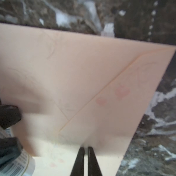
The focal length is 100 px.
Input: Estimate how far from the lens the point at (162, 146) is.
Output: 0.087 m
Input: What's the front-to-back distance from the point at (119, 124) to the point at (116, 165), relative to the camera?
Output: 0.024 m
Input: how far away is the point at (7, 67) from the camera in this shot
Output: 0.066 m
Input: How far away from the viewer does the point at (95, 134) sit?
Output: 0.084 m
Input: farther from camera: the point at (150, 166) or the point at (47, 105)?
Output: The point at (150, 166)
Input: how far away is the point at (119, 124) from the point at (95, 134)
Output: 0.022 m
